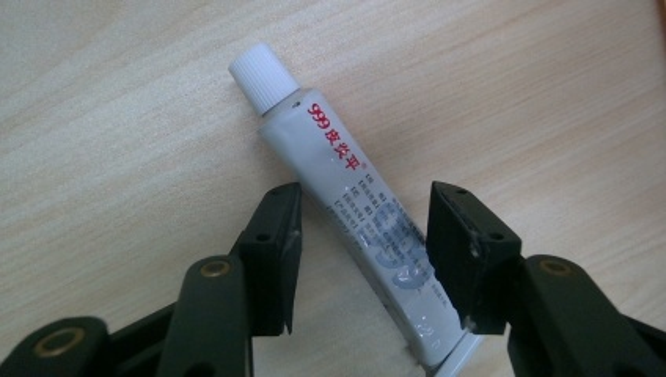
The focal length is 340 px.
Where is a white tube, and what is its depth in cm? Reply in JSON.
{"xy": [303, 131], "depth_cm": 8.2}
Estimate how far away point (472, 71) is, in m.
0.12
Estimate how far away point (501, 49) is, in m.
0.12
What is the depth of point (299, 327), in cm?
12.2
